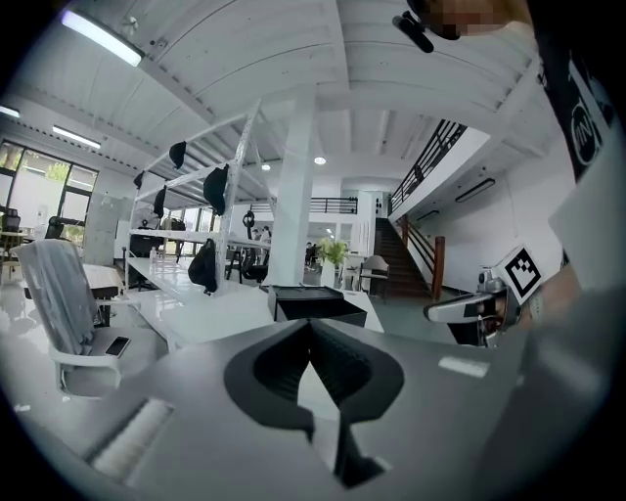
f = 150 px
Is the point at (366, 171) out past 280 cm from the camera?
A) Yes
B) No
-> A) Yes
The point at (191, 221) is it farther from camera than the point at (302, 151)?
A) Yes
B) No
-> A) Yes
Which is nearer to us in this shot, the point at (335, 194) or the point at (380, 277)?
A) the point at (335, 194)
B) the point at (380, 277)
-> B) the point at (380, 277)
